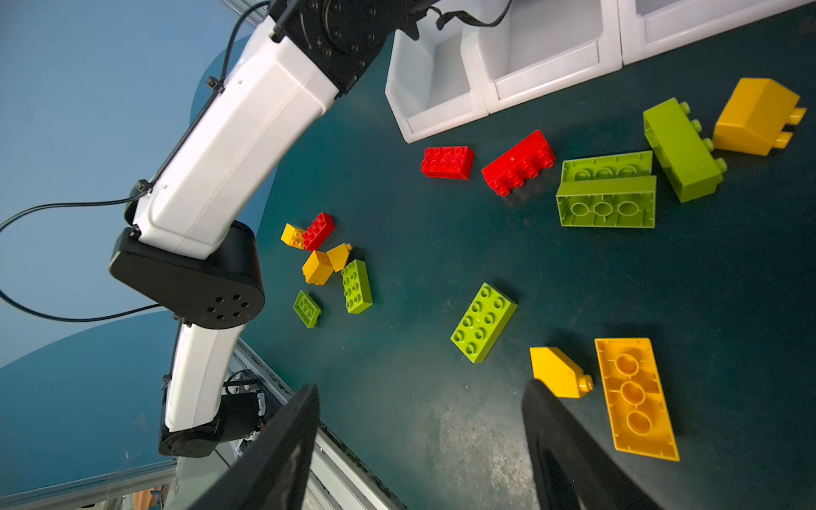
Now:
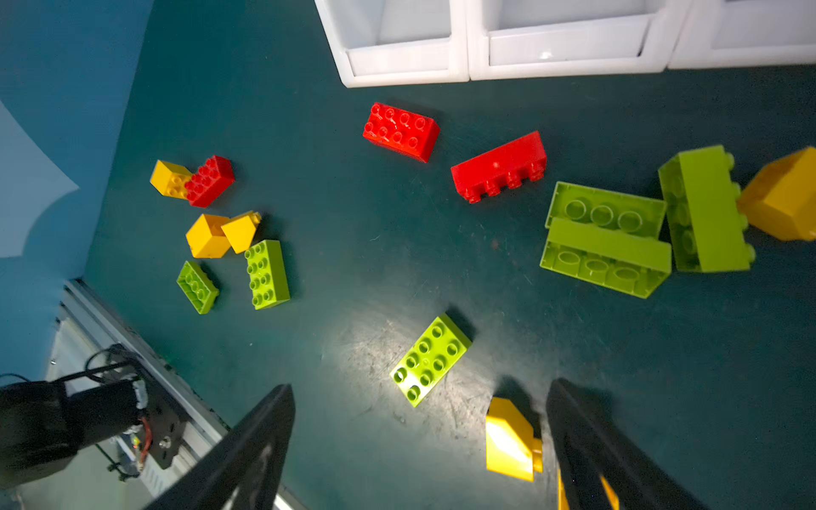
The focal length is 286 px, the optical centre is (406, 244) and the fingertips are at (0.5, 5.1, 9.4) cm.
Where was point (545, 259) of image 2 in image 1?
[564, 217]
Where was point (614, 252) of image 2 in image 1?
[610, 190]
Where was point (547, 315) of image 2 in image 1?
[578, 267]
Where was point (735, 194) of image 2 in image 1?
[695, 127]
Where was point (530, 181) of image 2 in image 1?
[545, 169]
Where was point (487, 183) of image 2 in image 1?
[509, 172]
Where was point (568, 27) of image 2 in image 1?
[545, 61]
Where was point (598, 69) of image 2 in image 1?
[575, 80]
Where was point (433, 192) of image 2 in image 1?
[474, 198]
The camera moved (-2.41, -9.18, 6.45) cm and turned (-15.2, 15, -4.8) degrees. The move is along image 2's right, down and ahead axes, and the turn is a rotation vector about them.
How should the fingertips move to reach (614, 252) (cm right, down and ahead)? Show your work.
Match in image 1: (610, 190)
Lens distortion: small
With the camera's turn undone = (610, 190) rotated by (15.2, -15, 4.8) degrees = (530, 133)
Disparity in y = 133 - 252 = -119 px
Pixels from centre = 133 - 244 = -111 px
Depth = (focal length · move down - pixels from centre · move ahead) / disparity = (286 · (-9.18) - (-111) · 6.45) / (-119) = (-2625.48 - (-715.95)) / (-119) = -1909.53 / (-119) = 16.0 cm
Right of the camera = (x - centre x) · depth / focal length = (614 - 406) · 16.0 / 286 = 11.6 cm
Down from the camera = (y - centre y) · depth / focal length = (252 - 244) · 16.0 / 286 = 0.4 cm
From the fingertips = (right, down, depth) - fingertips = (11.6, 0.4, 16.0) - (0.5, 5.1, 9.4) = (11.1, -4.7, 6.6) cm
If I closed now, would that point be between the fingertips? no
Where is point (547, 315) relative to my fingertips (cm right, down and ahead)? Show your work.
Match in image 1: (578, 267)
Lens distortion: small
With the camera's turn undone = (578, 267) rotated by (15.2, -15, 4.8) degrees = (490, 202)
Disparity in y = 202 - 315 = -113 px
Pixels from centre = 202 - 244 = -42 px
Depth = (focal length · move down - pixels from centre · move ahead) / disparity = (286 · (-9.18) - (-42) · 6.45) / (-113) = (-2625.48 - (-270.9)) / (-113) = -2354.58 / (-113) = 20.8 cm
Right of the camera ≈ 10.3 cm
Down from the camera ≈ 4.9 cm
From the fingertips = (right, down, depth) - fingertips = (10.3, 4.9, 20.8) - (0.5, 5.1, 9.4) = (9.8, -0.2, 11.4) cm
If I closed now, would that point be between the fingertips? no
